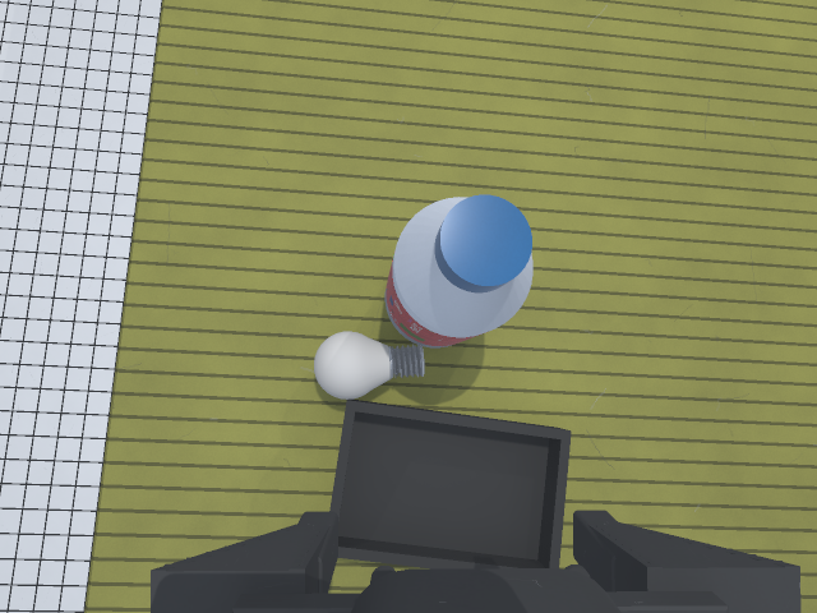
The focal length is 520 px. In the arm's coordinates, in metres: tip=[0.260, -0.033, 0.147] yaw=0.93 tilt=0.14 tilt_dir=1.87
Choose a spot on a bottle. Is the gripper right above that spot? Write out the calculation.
Bottle: at (460, 270)
Spot straight below the gripper: (411, 459)
Error right in the picture ≈ 0.005 m
Error up in the picture ≈ 0.076 m
Picture right, in the arm's axes = (cos(yaw), sin(yaw)) = (cos(0.93), sin(0.93)) = (0.598, 0.802)
Picture up, in the arm's axes = (-sin(yaw), cos(yaw)) = (-0.802, 0.598)
Move = error right · picture right + error up · picture up = 0.005 · (0.598, 0.802) + 0.076 · (-0.802, 0.598) = (-0.058, 0.049) m
Target = tip + move = (0.260, -0.033) + (-0.058, 0.049) = (0.202, 0.016) m
Distance to move = √((-0.058)² + 0.049²) = 0.076 m
Lined up (within 0.02 m)? 0.076 ≥ 0.02, so no
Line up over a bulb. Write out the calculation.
Bulb: at (363, 364)
Spot straight below the gripper: (411, 459)
Error right in the picture ≈ -0.025 m
Error up in the picture ≈ 0.049 m
Picture right, in the arm's axes = (cos(yaw), sin(yaw)) = (cos(0.93), sin(0.93)) = (0.598, 0.802)
Picture up, in the arm's axes = (-sin(yaw), cos(yaw)) = (-0.802, 0.598)
Move = error right · picture right + error up · picture up = -0.025 · (0.598, 0.802) + 0.049 · (-0.802, 0.598) = (-0.054, 0.009) m
Target = tip + move = (0.260, -0.033) + (-0.054, 0.009) = (0.206, -0.024) m
Distance to move = √((-0.054)² + 0.009²) = 0.055 m
Lined up to begin with (within 0.02 m)? 0.055 ≥ 0.02, so no
